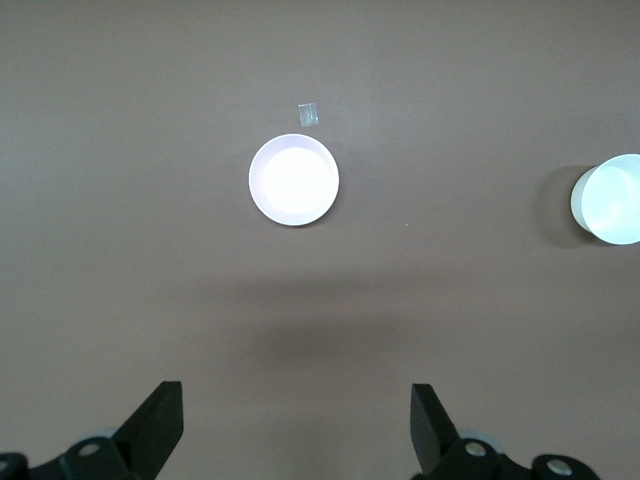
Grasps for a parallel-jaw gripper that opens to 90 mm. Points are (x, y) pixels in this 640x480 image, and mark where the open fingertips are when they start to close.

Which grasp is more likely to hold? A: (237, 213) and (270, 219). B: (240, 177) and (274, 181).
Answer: B

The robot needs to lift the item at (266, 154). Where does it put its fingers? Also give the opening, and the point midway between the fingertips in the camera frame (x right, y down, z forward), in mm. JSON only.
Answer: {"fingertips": [[237, 185], [279, 182]], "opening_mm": 59, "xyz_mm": [-91, -84, 546]}

